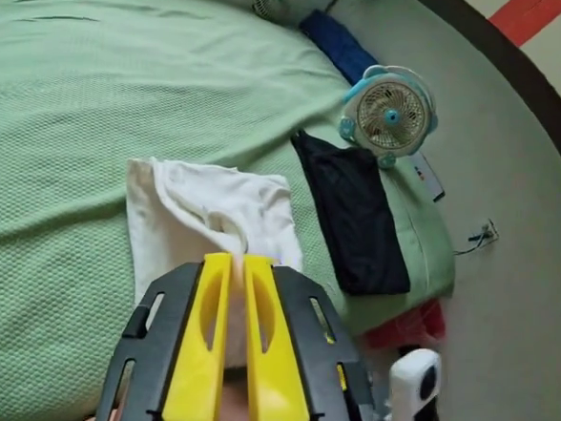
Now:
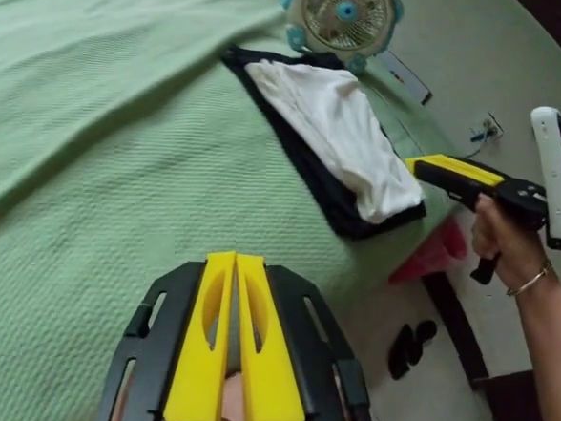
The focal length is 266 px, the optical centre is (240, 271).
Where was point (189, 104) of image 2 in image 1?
[264, 171]
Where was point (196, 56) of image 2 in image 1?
[274, 133]
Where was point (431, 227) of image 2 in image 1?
[414, 303]
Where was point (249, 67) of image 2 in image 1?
[309, 153]
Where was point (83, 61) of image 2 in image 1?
[193, 106]
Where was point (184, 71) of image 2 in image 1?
[265, 143]
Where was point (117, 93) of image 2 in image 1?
[217, 145]
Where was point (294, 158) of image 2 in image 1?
[324, 228]
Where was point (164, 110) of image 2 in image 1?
[248, 171]
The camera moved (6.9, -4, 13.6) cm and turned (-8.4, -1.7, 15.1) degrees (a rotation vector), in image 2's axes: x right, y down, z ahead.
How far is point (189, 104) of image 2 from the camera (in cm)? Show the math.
In image 1: (264, 171)
Lens distortion: too large to triangulate
Estimated depth ≈ 32.5 cm
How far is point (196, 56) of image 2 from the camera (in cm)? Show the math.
In image 1: (274, 133)
Lens distortion: too large to triangulate
Estimated depth ≈ 34.6 cm
